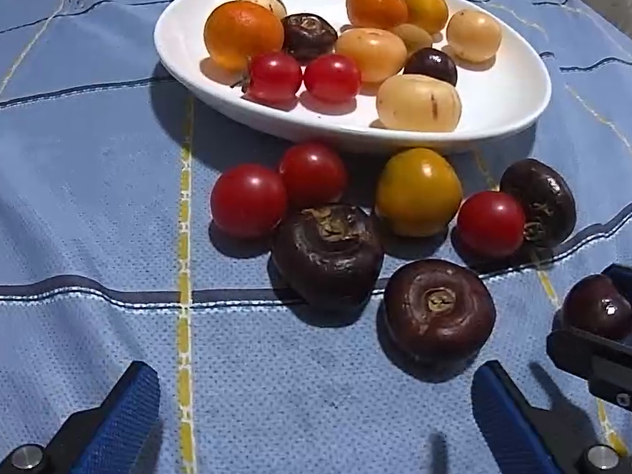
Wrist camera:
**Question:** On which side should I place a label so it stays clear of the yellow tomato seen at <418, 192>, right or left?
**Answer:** left

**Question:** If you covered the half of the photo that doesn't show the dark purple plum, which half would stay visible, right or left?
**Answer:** right

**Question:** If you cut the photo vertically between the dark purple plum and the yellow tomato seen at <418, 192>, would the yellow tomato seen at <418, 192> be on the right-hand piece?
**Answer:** no

